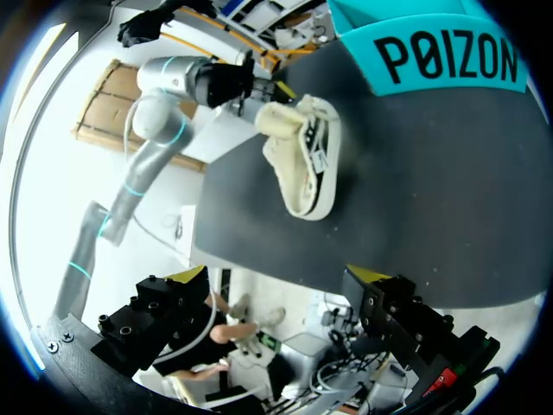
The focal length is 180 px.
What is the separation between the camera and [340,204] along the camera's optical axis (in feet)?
0.991

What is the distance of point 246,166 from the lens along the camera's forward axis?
0.542 meters

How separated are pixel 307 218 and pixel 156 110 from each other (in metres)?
0.346

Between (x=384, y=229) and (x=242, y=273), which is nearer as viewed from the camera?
(x=384, y=229)

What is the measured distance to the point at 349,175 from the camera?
0.980ft

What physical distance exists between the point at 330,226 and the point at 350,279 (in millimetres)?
223

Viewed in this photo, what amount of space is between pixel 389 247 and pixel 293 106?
412 mm

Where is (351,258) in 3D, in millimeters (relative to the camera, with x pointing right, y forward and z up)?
(118, 267, -85)

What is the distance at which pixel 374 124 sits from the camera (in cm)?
27.4

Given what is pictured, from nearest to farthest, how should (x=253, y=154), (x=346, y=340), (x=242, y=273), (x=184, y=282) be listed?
(x=184, y=282) → (x=253, y=154) → (x=346, y=340) → (x=242, y=273)

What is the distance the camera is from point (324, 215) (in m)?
0.307

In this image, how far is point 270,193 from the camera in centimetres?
43.6

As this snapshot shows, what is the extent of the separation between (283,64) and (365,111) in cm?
218.8

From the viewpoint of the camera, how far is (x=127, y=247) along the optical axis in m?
1.090

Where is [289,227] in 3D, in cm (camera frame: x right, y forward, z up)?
(2.4, 37.3, -4.7)

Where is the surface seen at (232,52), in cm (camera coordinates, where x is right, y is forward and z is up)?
(-49.8, 149.7, 172.0)

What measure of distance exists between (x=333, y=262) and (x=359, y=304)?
221 mm

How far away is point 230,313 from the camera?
4.680 feet

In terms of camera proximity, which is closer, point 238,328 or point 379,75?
point 379,75

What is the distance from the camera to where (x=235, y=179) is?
0.576 metres

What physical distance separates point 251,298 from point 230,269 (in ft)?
1.370

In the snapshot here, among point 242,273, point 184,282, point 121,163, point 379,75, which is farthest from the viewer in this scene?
point 242,273

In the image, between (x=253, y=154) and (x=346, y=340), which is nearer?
(x=253, y=154)
